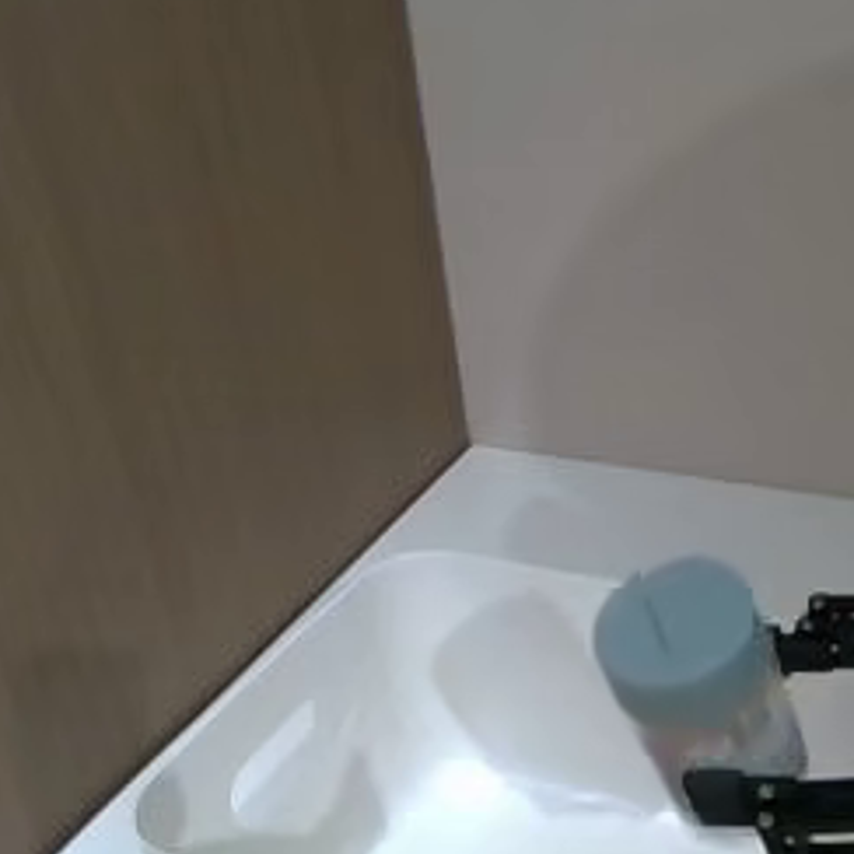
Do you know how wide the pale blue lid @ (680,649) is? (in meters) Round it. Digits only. 0.05
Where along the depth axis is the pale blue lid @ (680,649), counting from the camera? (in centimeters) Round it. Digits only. 39
